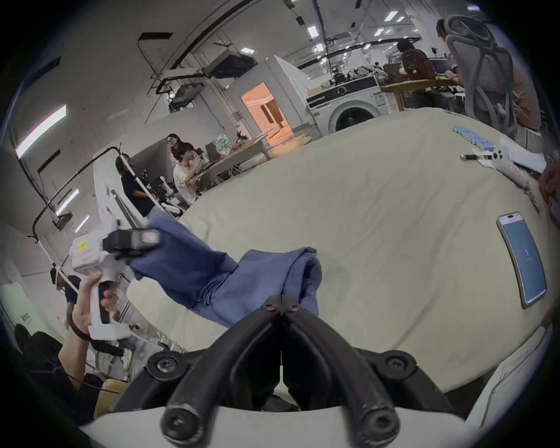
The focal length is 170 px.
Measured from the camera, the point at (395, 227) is twenty-three centimetres away.
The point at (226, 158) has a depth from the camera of one hundred twenty-six centimetres.
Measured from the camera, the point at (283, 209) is forty-five centimetres away.
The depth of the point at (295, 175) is sixty-one centimetres.
